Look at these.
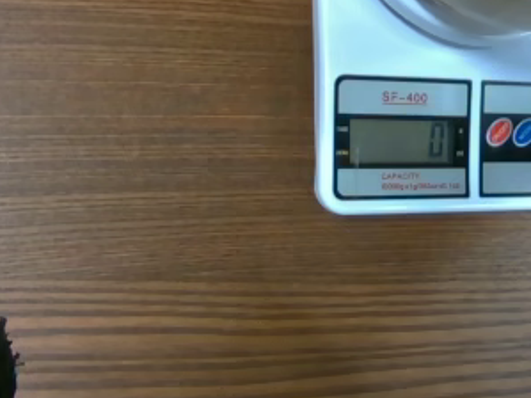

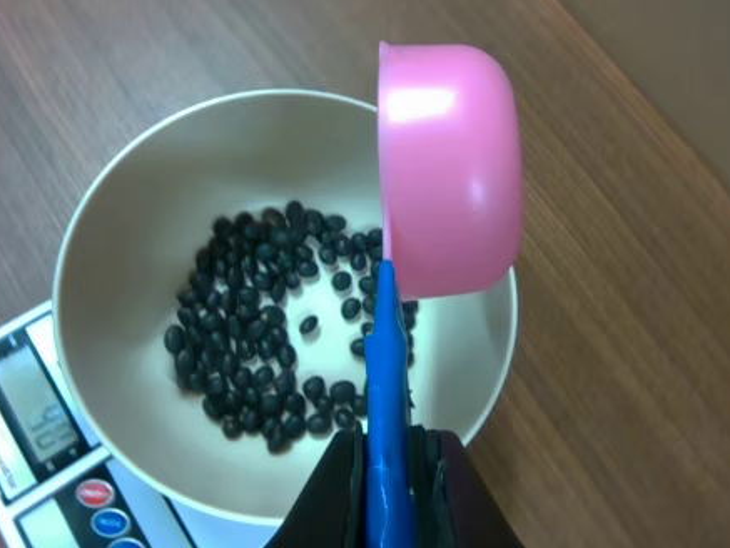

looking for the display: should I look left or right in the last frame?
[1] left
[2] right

[1] left

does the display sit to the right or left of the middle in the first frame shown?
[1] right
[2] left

[1] right

